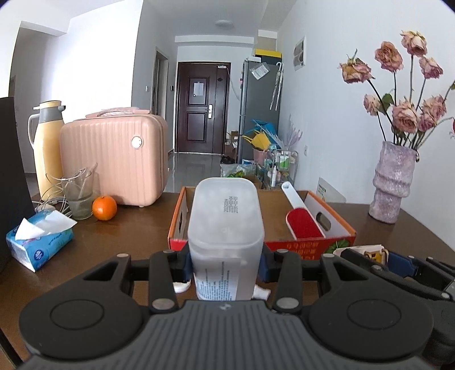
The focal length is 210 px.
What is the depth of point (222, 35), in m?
3.608
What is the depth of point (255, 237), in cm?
10.5
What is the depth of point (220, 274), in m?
0.109
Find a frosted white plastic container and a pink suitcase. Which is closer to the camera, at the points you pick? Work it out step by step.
Frosted white plastic container: pixel (226, 226), depth ≈ 11.1 cm
Pink suitcase: pixel (127, 140), depth ≈ 45.9 cm
Depths: 11.1 < 45.9
Closer to the camera: frosted white plastic container
